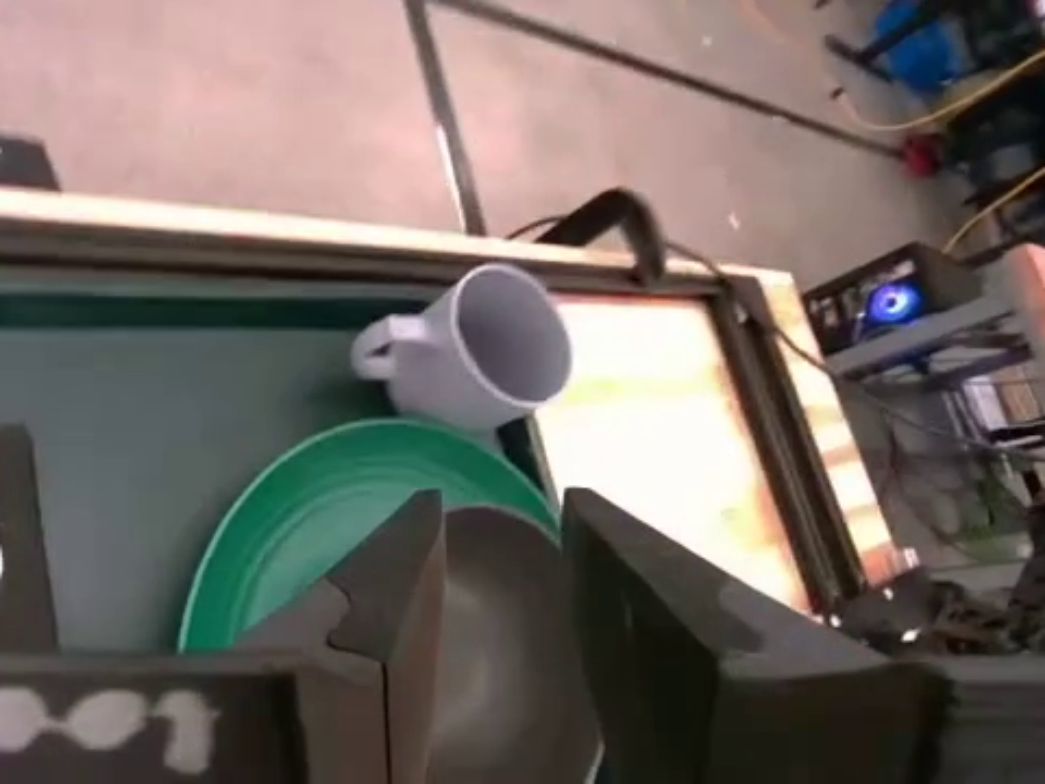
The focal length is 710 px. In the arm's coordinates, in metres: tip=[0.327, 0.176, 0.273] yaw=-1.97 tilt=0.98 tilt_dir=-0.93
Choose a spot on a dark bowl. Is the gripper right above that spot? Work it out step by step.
Dark bowl: at (512, 717)
Where the gripper would land: (104, 663)
Gap right in the picture ≈ 0.196 m
Gap up in the picture ≈ -0.019 m
Picture right, in the arm's axes = (cos(yaw), sin(yaw)) = (cos(-1.97), sin(-1.97)) = (-0.389, -0.921)
Picture up, in the arm's axes = (-sin(yaw), cos(yaw)) = (0.921, -0.389)
Move = gap right × picture right + gap up × picture up = 0.196 × (-0.389, -0.921) + (-0.019) × (0.921, -0.389) = (-0.094, -0.173) m
Target = tip + move = (0.327, 0.176) + (-0.094, -0.173) = (0.233, 0.003) m
Distance to move = √((-0.094)² + (-0.173)²) = 0.197 m
Lined up (within 0.02 m)? 0.197 ≥ 0.02, so no
